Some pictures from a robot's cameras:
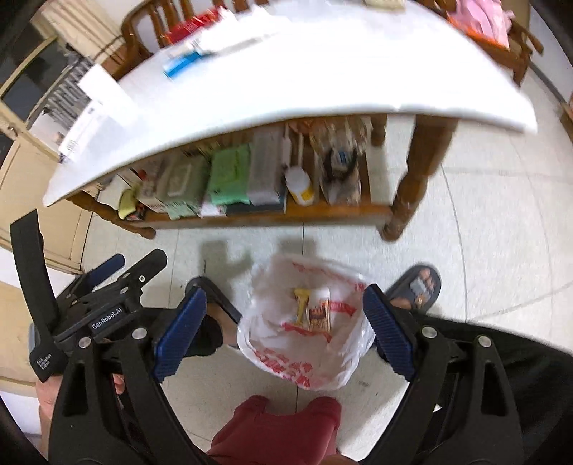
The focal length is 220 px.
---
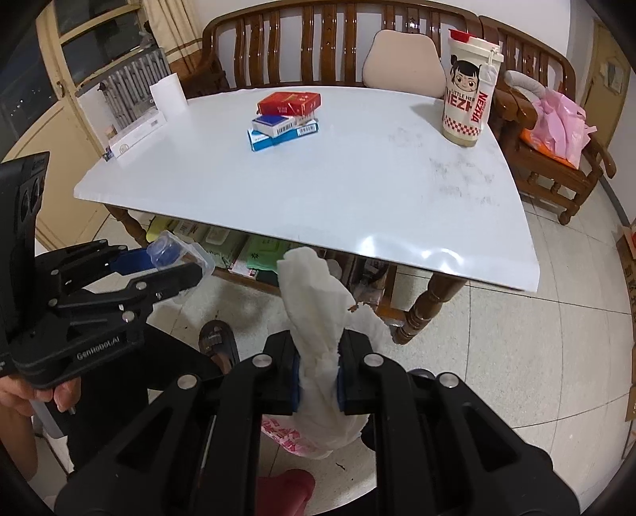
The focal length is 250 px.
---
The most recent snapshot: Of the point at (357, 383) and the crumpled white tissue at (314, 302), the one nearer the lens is the point at (357, 383).
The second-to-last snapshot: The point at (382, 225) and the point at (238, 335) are forty-eight centimetres apart.
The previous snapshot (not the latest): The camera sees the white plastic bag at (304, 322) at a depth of fifty-four centimetres.
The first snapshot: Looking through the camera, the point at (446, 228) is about fifty-four centimetres away.
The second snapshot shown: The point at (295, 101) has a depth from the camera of thirty-two centimetres.
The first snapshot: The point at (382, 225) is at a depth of sixty centimetres.
